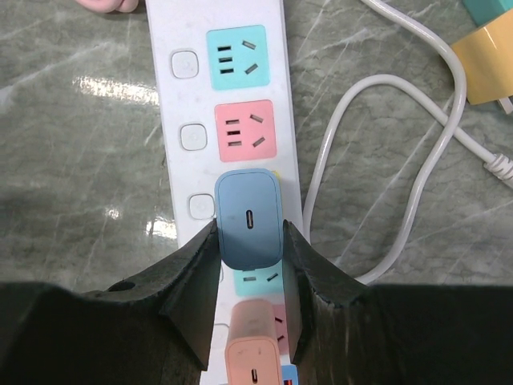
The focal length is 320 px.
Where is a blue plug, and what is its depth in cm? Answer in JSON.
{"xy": [248, 198], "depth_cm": 13.1}
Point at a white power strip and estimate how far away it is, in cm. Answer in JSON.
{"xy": [220, 51], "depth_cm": 18.0}
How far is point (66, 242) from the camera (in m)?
0.22
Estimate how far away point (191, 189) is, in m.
0.19
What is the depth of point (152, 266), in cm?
9.3
